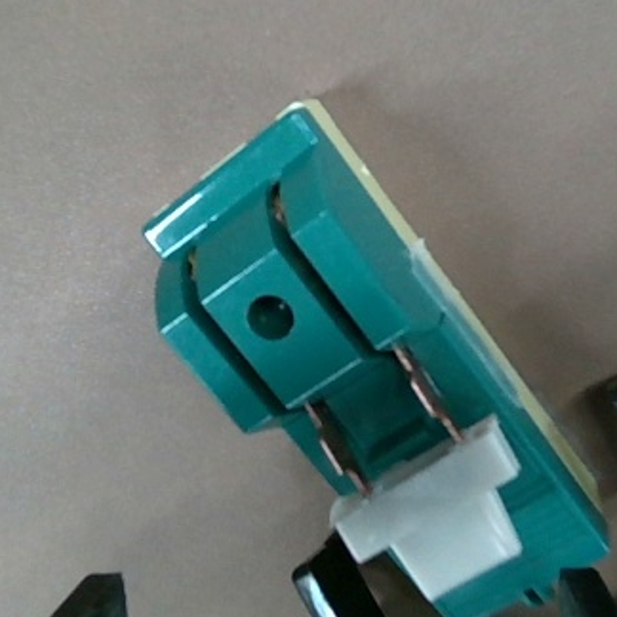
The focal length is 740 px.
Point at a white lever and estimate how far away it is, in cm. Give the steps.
Position in the image: (437, 522)
Endpoints: (414, 470), (474, 578)
Size in the image = √((474 - 414)² + (578 - 470)²) = 124 px
Physical size ≈ 2.5 cm
Depth = focal length × physical size / size in the image = 740 × 2.5 / 124 = 14.9 cm
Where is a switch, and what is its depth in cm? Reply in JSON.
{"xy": [353, 372], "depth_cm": 13.6}
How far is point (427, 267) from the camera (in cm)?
16.2
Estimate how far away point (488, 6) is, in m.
0.16
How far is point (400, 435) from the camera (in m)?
0.15
